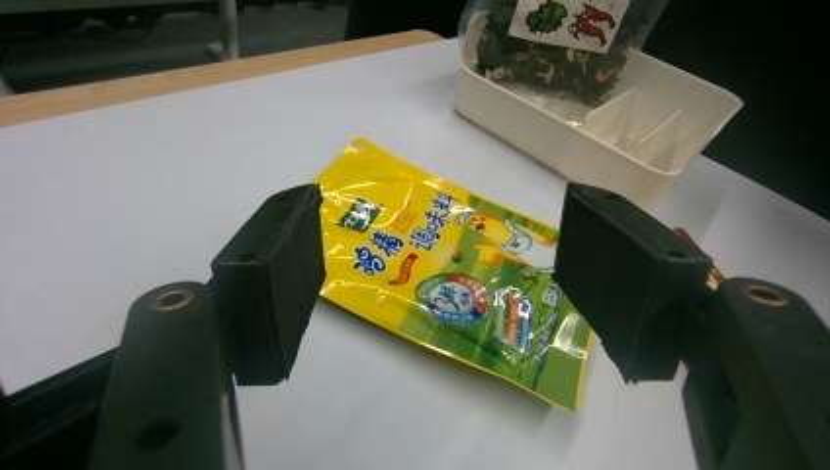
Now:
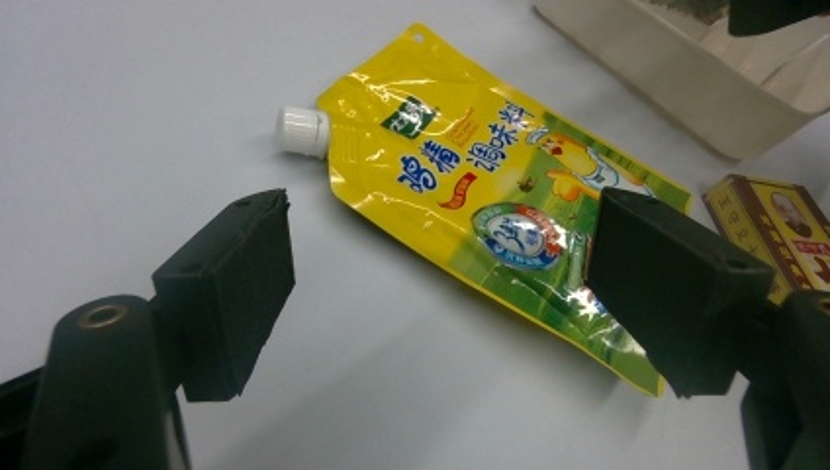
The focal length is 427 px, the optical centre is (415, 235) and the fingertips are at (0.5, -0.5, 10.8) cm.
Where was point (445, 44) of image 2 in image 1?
[383, 151]
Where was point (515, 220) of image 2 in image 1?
[451, 286]
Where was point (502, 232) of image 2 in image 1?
[440, 297]
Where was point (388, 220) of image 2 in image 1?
[349, 300]
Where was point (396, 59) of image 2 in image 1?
[345, 169]
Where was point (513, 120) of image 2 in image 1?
[444, 206]
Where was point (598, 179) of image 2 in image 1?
[514, 245]
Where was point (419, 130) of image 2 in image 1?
[368, 224]
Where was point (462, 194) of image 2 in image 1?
[407, 272]
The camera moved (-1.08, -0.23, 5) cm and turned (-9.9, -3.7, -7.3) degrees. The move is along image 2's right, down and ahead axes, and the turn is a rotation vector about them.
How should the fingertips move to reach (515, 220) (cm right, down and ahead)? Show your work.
Match in image 1: (451, 286)
Lens distortion: small
Corrected for the turn = (451, 286) rotated by (9.9, 3.7, 7.3) degrees = (477, 218)
Disparity in x = 477 - 515 = -38 px
Pixels from centre = 477 - 415 = 62 px
Depth = (focal length * move right - pixels from centre * move ahead) / disparity = (427 * (-1.08) - 62 * 5) / (-38) = (-461.16 - 310) / (-38) = -771.16 / (-38) = 20.3 cm
Right of the camera = (x - centre x) * depth / focal length = (515 - 415) * 20.3 / 427 = 4.8 cm
Down from the camera = (y - centre y) * depth / focal length = (220 - 235) * 20.3 / 427 = -0.7 cm
Offset = (right, down, depth) - fingertips = (4.8, -0.7, 20.3) - (0.5, -0.5, 10.8) = (4.3, -0.2, 9.5) cm
Between the fingers? no
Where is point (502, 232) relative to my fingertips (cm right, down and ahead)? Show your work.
Match in image 1: (440, 297)
Lens distortion: small
Corrected for the turn = (440, 297) rotated by (9.9, 3.7, 7.3) degrees = (464, 228)
Disparity in x = 464 - 502 = -38 px
Pixels from centre = 464 - 415 = 49 px
Depth = (focal length * move right - pixels from centre * move ahead) / disparity = (427 * (-1.08) - 49 * 5) / (-38) = (-461.16 - 245) / (-38) = -706.16 / (-38) = 18.6 cm
Right of the camera = (x - centre x) * depth / focal length = (502 - 415) * 18.6 / 427 = 3.8 cm
Down from the camera = (y - centre y) * depth / focal length = (232 - 235) * 18.6 / 427 = -0.1 cm
Offset = (right, down, depth) - fingertips = (3.8, -0.1, 18.6) - (0.5, -0.5, 10.8) = (3.3, 0.4, 7.8) cm
Between the fingers? no
